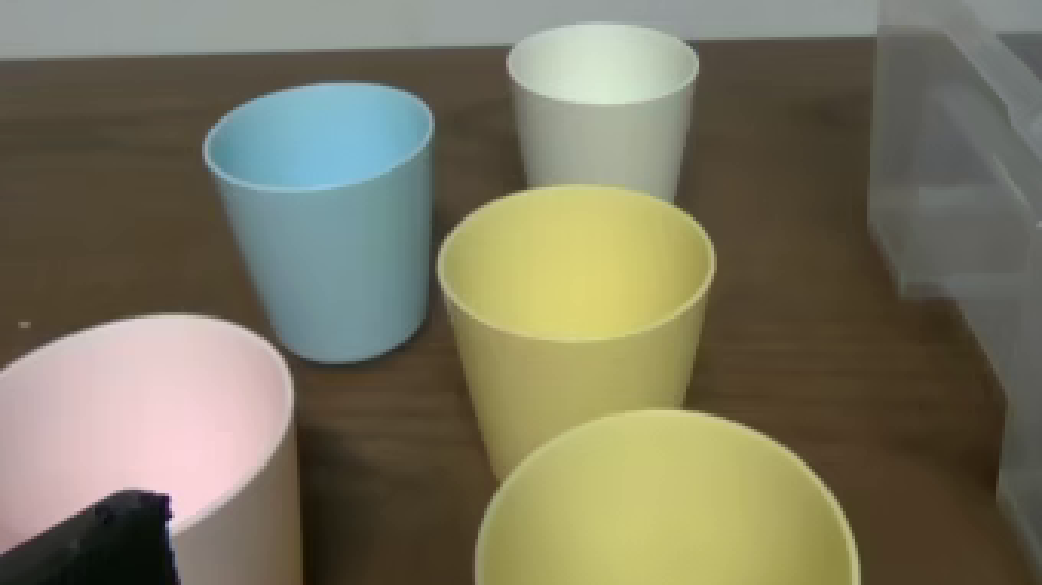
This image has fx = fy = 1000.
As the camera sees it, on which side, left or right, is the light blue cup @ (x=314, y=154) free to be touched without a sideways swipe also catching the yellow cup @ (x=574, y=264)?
left
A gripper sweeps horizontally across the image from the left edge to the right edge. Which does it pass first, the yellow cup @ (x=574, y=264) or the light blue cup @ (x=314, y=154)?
the light blue cup
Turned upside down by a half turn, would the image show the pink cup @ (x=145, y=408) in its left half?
no
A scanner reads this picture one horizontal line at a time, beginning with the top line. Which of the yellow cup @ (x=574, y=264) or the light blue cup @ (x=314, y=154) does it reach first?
the light blue cup
